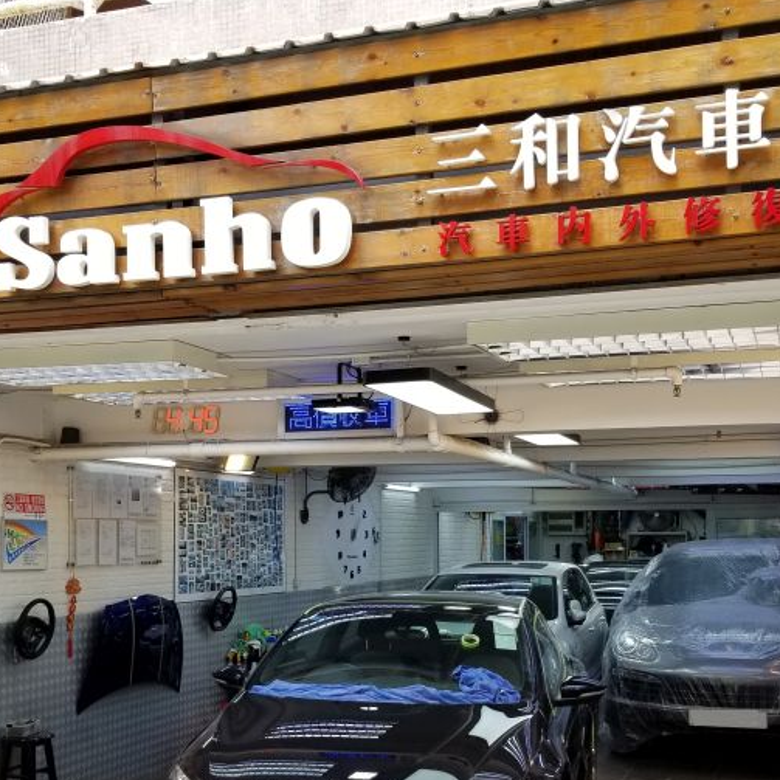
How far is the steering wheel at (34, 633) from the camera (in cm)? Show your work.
Endpoints: (44, 598), (24, 660)
True span: about 39.4 cm
Span in the image = sqrt((44 - 24)^2 + (660 - 598)^2) = 65 px
Focal length: about 1160 px
Depth = focal length * true span / span in the image = 1160 * 39.4 / 65 = 703.1 cm
